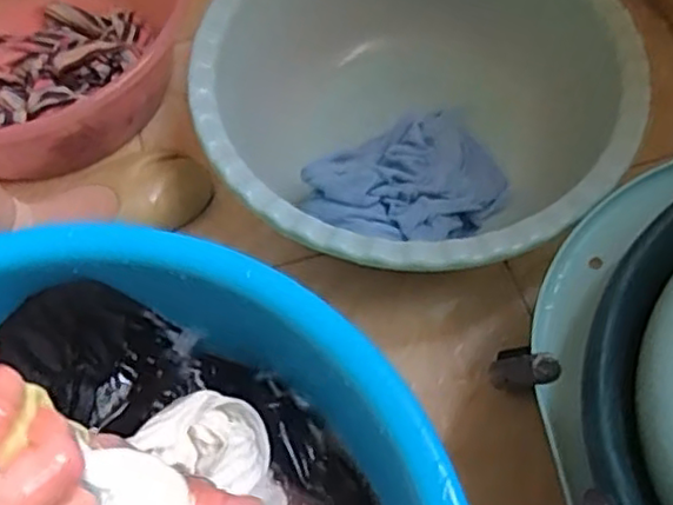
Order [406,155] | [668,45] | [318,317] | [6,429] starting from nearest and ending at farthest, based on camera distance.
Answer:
[6,429] → [318,317] → [406,155] → [668,45]

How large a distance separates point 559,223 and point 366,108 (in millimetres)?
291

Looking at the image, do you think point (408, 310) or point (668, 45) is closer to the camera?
point (408, 310)

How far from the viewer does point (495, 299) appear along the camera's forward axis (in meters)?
0.65

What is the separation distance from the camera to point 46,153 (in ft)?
2.31

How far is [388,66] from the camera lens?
0.76 metres

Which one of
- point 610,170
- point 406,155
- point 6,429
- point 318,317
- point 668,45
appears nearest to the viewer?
point 6,429

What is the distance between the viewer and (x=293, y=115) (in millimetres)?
751

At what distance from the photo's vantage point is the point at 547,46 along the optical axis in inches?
28.24

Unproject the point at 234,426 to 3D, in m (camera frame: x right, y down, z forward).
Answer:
(-0.066, 0.112, 0.481)

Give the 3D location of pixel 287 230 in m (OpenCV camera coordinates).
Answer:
(-0.037, -0.017, 0.553)

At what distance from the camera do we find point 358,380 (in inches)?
17.80

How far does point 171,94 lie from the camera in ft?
2.57

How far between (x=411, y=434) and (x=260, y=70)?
0.44 m

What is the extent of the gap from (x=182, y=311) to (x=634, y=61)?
0.42 m

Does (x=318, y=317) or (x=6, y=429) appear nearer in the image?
(x=6, y=429)

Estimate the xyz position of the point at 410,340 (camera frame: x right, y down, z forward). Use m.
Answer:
(0.064, 0.077, 0.647)

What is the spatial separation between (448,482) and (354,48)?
48.4 cm

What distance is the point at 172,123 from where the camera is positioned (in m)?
0.79

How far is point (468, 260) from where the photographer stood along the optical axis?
1.766 feet

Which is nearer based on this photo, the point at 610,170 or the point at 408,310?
the point at 610,170

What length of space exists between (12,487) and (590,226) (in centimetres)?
40.2

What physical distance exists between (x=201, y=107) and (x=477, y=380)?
1.056 feet
